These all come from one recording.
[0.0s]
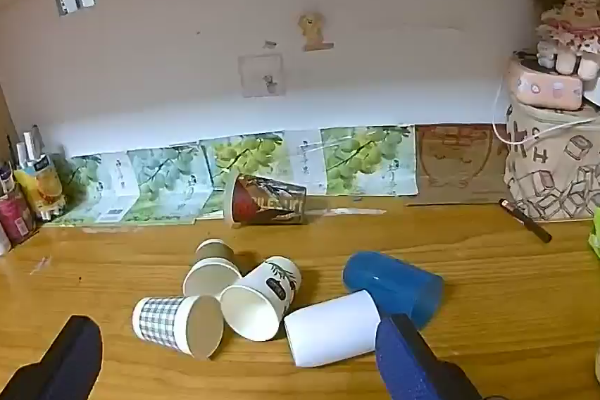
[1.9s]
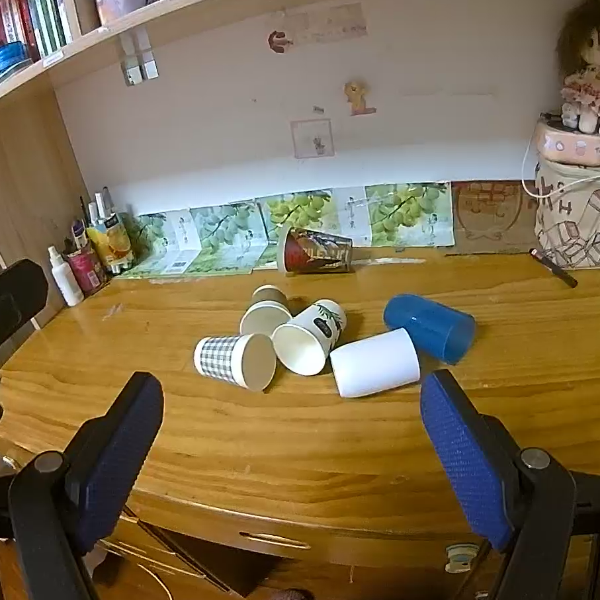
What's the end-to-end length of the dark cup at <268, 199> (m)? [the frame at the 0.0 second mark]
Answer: ~0.115m
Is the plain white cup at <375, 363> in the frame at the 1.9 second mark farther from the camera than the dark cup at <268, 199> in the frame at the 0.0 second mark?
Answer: no
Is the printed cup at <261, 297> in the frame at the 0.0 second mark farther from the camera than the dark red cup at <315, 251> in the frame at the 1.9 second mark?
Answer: no
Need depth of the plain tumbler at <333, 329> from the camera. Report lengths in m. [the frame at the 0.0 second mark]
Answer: ~0.394m
